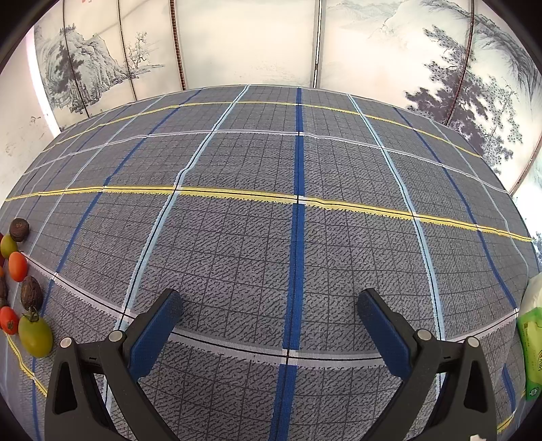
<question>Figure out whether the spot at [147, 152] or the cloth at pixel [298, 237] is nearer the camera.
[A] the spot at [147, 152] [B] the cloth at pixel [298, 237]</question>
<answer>B</answer>
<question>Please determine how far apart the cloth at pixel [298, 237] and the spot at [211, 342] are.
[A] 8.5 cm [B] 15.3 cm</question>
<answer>A</answer>
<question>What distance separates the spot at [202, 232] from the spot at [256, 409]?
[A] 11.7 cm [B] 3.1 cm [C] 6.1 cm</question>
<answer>A</answer>
